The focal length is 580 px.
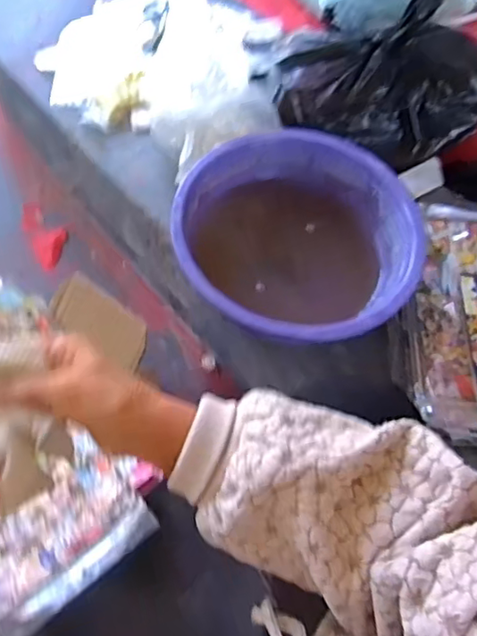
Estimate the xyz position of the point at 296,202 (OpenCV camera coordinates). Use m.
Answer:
(0.066, -0.153, 0.775)

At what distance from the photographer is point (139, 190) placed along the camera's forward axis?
0.826 m

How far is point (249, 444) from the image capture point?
0.358m

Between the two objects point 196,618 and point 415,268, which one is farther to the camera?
point 196,618

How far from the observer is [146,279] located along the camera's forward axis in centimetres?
92.0

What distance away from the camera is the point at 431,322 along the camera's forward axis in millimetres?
768

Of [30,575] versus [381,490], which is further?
[30,575]

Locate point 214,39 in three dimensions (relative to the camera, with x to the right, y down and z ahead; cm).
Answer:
(-4.7, -46.3, 94.9)

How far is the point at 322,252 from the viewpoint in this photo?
0.789 metres

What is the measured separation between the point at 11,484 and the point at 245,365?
506mm

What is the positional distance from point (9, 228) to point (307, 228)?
623 millimetres

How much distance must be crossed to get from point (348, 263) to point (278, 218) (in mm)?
108

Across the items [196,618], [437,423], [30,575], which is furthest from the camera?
[196,618]

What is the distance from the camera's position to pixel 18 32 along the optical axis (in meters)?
0.941

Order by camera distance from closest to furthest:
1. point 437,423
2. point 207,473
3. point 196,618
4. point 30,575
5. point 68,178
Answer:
point 207,473, point 30,575, point 437,423, point 196,618, point 68,178

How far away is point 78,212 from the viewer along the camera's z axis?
0.966 metres

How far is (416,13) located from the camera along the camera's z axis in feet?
2.297

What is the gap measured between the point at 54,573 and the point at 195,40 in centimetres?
82.1

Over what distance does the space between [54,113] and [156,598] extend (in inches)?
28.66

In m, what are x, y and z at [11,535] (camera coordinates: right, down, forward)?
(-0.238, 0.225, 0.573)

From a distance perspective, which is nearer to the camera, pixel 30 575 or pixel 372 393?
pixel 30 575

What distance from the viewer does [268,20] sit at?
1014mm

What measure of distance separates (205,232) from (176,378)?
252mm
